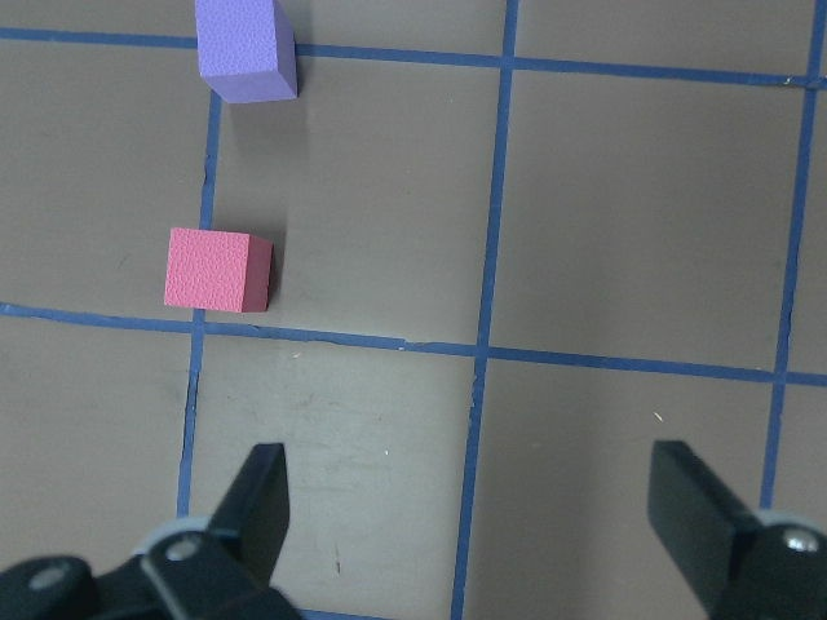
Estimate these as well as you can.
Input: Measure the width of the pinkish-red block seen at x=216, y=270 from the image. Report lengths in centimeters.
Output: About 7.4 centimeters.
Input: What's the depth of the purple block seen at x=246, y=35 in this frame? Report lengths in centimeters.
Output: About 43.9 centimeters.
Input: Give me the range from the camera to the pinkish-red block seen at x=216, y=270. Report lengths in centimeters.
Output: About 44.9 centimeters.
